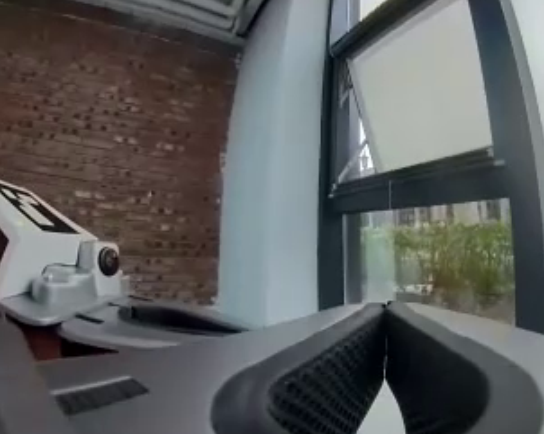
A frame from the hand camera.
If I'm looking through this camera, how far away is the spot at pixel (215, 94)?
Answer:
2264 mm.
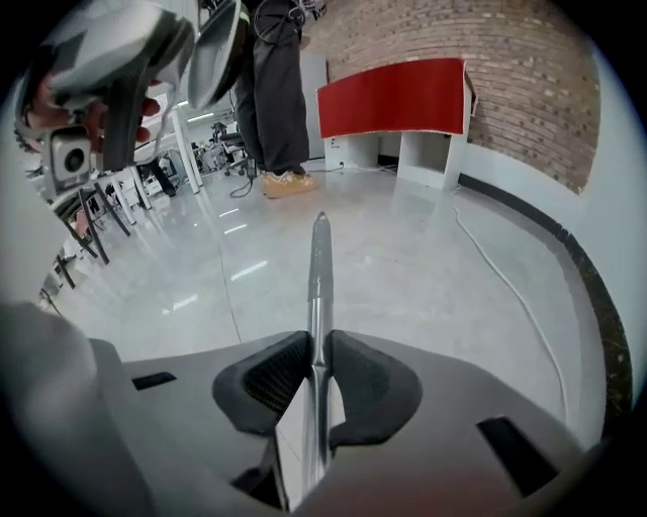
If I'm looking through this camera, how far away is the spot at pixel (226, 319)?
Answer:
195 mm.
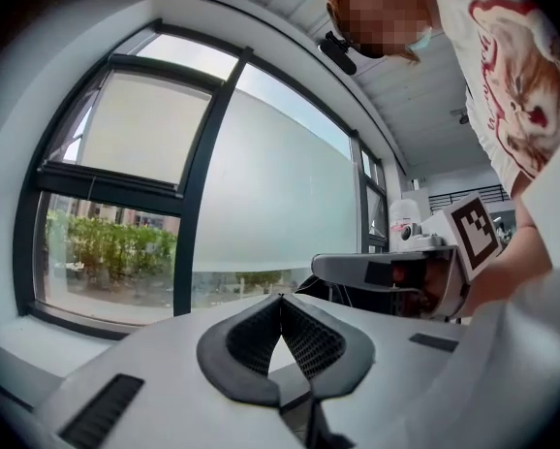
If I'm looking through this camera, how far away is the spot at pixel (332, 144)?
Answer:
1529 mm.
